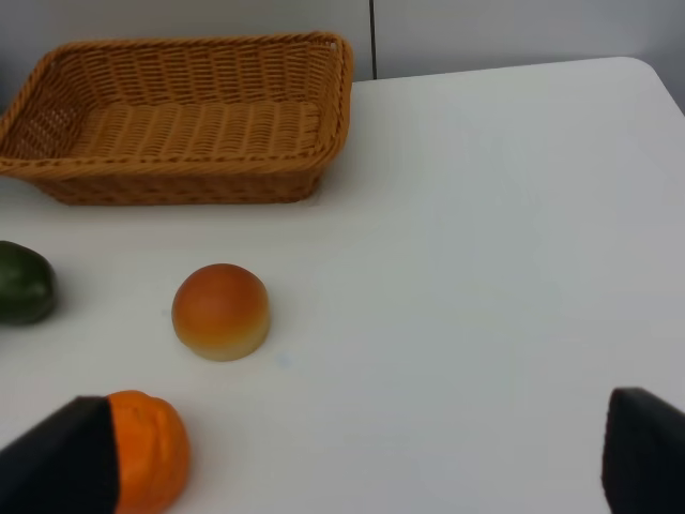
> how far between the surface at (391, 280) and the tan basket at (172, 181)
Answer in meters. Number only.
0.196
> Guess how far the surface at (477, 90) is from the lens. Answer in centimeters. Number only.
63.9
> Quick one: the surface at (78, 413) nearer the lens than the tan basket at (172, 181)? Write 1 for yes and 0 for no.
1
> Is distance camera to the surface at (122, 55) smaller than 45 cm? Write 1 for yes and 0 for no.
0
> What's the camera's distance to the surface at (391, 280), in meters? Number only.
0.487
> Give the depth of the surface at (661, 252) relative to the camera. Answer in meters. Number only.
0.486
